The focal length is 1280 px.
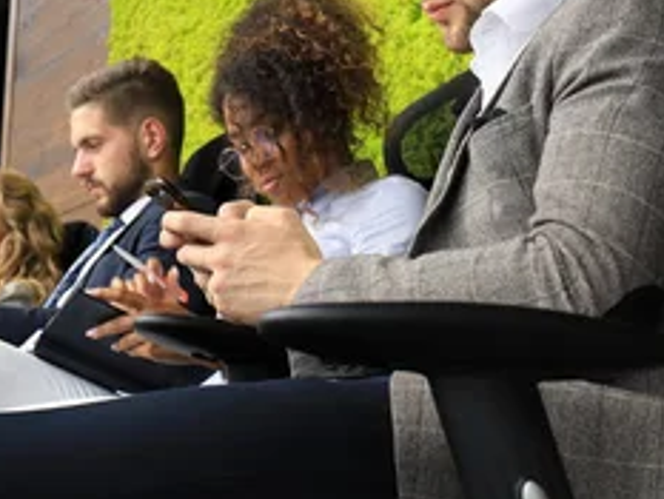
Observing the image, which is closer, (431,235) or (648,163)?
(648,163)

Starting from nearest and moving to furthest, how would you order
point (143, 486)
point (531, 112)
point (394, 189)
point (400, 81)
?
point (143, 486) → point (531, 112) → point (394, 189) → point (400, 81)

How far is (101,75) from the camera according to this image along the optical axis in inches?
84.0

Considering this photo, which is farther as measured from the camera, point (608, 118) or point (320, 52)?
point (320, 52)

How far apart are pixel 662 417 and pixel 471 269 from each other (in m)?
0.15

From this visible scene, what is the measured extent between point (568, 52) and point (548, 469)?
13.5 inches

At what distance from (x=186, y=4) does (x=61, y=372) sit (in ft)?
3.89

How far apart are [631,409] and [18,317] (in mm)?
1155

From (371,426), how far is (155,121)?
4.45 ft

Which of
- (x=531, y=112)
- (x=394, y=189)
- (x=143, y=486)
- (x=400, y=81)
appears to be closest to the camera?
(x=143, y=486)

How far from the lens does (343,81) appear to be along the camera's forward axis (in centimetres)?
171

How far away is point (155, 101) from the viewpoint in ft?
6.87

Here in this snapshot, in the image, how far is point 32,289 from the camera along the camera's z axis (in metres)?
2.18

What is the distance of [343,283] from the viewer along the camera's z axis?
841 mm

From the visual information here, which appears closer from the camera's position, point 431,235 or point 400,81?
point 431,235

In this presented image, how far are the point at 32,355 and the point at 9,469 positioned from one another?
69cm

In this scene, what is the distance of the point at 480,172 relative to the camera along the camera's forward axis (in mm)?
971

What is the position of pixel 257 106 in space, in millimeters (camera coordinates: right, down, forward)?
(-95, -181, 1646)

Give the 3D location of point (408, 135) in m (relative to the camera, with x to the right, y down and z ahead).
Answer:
(0.09, -0.13, 1.49)

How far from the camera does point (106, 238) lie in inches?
74.1

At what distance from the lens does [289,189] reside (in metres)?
1.67

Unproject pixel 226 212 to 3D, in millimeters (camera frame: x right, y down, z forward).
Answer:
(-83, -29, 1009)

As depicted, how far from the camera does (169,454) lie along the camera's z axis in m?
0.78
